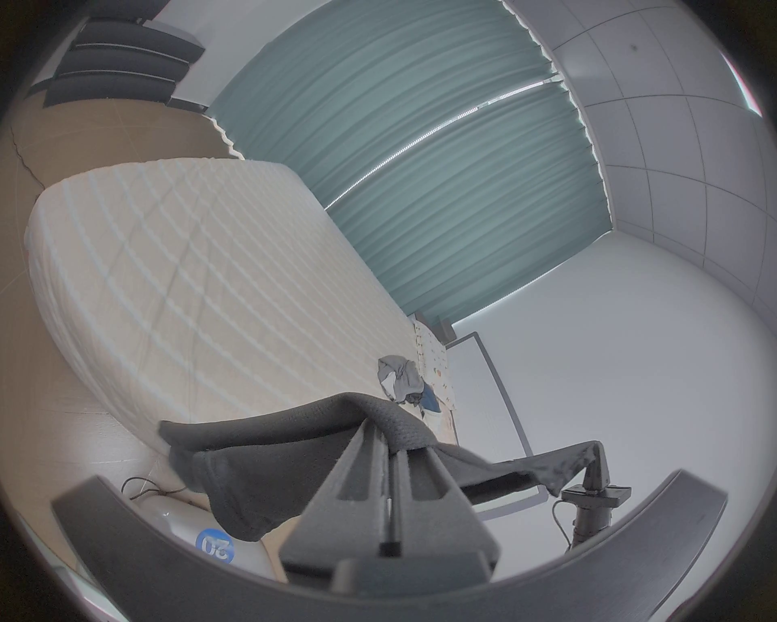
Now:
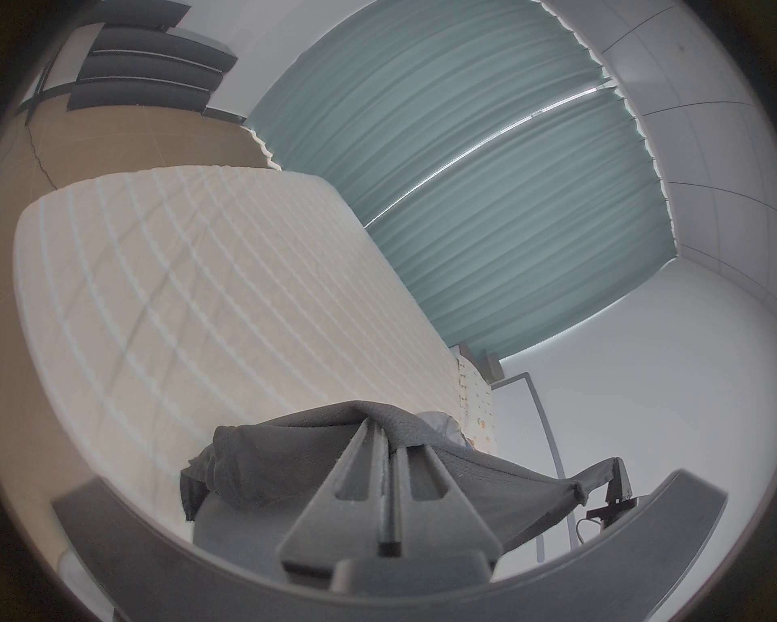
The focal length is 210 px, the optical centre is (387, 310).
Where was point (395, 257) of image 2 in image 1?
[353, 236]
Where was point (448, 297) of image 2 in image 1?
[402, 270]
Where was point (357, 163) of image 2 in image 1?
[316, 151]
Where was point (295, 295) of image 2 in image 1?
[279, 262]
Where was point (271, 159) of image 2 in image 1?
[232, 148]
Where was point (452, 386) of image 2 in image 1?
[410, 343]
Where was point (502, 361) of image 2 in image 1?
[453, 325]
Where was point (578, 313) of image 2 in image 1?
[519, 280]
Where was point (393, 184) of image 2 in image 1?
[350, 170]
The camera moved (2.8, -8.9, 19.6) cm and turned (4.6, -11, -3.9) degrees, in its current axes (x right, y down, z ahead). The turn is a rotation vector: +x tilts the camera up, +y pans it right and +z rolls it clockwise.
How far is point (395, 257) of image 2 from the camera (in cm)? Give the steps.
In image 1: (353, 236)
Lens distortion: small
With the camera's turn undone = (353, 236) rotated by (-4.6, 11, 3.9) degrees = (398, 254)
Parallax in x = 398 - 395 = 3 px, too small to triangulate
Depth ~ 167.1 cm
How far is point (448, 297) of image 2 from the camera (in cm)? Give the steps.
In image 1: (402, 270)
Lens distortion: small
With the camera's turn undone = (402, 270) rotated by (-4.6, 11, 3.9) degrees = (445, 289)
Parallax in y = 289 - 297 = -8 px, too small to triangulate
Depth ~ 172.1 cm
